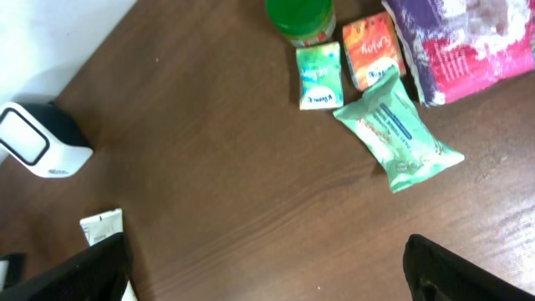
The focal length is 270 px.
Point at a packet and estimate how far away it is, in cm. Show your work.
Position in the image: (381, 118)
Endpoints: (365, 92), (430, 177)
Size in the image = √((430 − 365)² + (177 − 92)²) = 107 px
True size ≈ 11.9 cm
Depth = focal length × true size ÷ size in the image = 270 × 11.9 ÷ 107 = 30.0 cm
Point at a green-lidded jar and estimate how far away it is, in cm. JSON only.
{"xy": [303, 17], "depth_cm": 26.9}
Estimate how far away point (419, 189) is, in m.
0.324
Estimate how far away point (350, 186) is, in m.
0.349
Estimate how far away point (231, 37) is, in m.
0.390
